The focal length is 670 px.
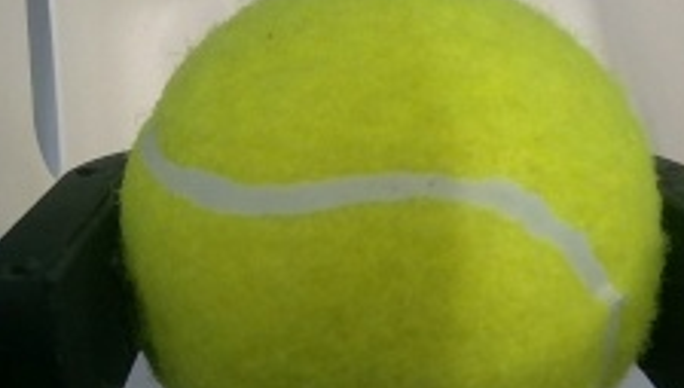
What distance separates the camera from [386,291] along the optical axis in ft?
0.207

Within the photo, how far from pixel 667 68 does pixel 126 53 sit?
0.775 ft

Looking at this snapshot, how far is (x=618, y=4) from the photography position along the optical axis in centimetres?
31.6

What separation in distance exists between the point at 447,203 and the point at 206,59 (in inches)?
1.31

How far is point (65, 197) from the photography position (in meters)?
0.087

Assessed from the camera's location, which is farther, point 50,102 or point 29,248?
point 50,102

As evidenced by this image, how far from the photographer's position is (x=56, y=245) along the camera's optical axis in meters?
0.074

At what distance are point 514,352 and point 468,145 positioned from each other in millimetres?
21

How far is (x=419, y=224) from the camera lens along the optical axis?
0.207 ft

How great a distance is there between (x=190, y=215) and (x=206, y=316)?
0.035 ft

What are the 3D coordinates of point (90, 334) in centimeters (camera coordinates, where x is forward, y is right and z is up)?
(7.7, -3.0, -1.7)

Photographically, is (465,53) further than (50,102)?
No

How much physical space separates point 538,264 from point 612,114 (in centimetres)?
2.3

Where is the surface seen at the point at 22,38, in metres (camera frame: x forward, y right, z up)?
(0.179, -0.087, 0.042)

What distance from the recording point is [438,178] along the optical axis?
6.4 centimetres

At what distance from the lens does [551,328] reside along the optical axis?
66 millimetres

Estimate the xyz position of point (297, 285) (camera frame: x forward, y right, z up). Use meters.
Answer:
(0.064, -0.004, -0.009)

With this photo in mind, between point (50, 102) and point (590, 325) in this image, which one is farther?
point (50, 102)

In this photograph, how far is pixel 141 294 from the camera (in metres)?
0.079

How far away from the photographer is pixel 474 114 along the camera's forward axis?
0.217 feet

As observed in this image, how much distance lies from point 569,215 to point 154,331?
4.9cm
